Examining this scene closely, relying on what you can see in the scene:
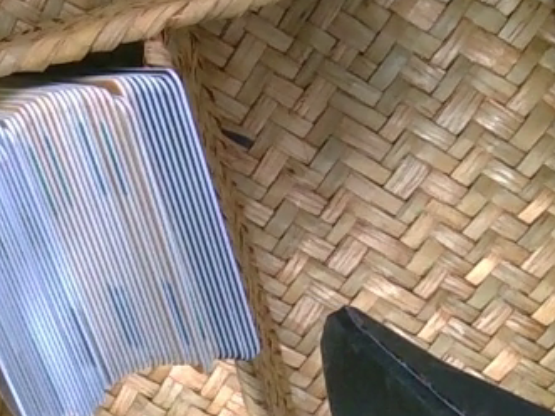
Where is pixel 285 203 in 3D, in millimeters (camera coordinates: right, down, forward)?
(2, -1, 201)

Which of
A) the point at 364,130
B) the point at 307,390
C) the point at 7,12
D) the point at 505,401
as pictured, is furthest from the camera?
the point at 307,390

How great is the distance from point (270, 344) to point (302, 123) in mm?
65

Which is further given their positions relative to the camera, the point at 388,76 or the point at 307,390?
the point at 307,390

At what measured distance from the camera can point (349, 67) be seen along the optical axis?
0.188 meters

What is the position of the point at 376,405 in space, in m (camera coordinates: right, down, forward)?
(0.015, 0.031, 0.115)

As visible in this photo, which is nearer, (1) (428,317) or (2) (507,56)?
(2) (507,56)

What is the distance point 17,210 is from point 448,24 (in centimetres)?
11.4

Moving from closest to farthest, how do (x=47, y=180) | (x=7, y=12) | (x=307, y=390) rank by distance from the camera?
(x=47, y=180) → (x=7, y=12) → (x=307, y=390)

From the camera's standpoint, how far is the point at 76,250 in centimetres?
13.4

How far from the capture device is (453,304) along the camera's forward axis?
21.3cm

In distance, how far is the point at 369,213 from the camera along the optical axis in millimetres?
203

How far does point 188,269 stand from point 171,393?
0.316ft

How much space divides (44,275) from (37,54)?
41 mm

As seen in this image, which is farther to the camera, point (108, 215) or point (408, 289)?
point (408, 289)

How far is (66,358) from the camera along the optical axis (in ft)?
0.452

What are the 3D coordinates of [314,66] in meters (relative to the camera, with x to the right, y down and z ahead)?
(0.008, -0.035, 0.187)

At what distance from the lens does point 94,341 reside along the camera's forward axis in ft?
0.457

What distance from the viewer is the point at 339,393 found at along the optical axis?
13.5 centimetres

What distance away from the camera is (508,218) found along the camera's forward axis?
0.669ft

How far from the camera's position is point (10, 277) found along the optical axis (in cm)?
13.0

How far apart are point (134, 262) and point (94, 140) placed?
24mm

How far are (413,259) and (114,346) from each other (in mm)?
97
